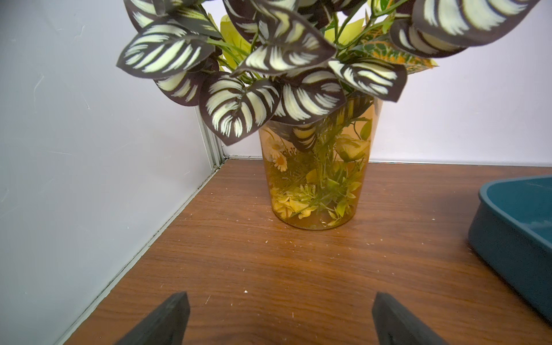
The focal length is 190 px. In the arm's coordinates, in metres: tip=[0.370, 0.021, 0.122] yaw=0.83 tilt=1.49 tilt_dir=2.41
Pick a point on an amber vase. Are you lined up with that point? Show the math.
Amber vase: pixel (315, 156)
Going straight down, the gripper lands: below the image
Gap right in the image ≈ 0.047 m
Gap up in the image ≈ 0.159 m
Image right, in the arm's axes = (cos(yaw), sin(yaw)) = (cos(0.83), sin(0.83)) = (0.675, 0.738)
Image up, in the arm's axes = (-sin(yaw), cos(yaw)) = (-0.738, 0.675)
Move = gap right × image right + gap up × image up = 0.047 × (0.675, 0.738) + 0.159 × (-0.738, 0.675) = (-0.086, 0.142) m
Goal = tip + move = (0.370, 0.021) + (-0.086, 0.142) = (0.284, 0.163) m
Distance to move = √((-0.086)² + 0.142²) = 0.166 m
Lined up (within 0.02 m)? 0.166 ≥ 0.02, so no
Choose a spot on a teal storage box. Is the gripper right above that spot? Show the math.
Teal storage box: pixel (493, 239)
Going straight down, the gripper lands: below the image
Gap right in the image ≈ 0.224 m
Gap up in the image ≈ 0.091 m
Image right, in the arm's axes = (cos(yaw), sin(yaw)) = (cos(0.83), sin(0.83)) = (0.675, 0.738)
Image up, in the arm's axes = (-sin(yaw), cos(yaw)) = (-0.738, 0.675)
Move = gap right × image right + gap up × image up = 0.224 × (0.675, 0.738) + 0.091 × (-0.738, 0.675) = (0.084, 0.227) m
Goal = tip + move = (0.370, 0.021) + (0.084, 0.227) = (0.454, 0.248) m
Distance to move = √(0.084² + 0.227²) = 0.242 m
Lined up (within 0.02 m)? 0.242 ≥ 0.02, so no
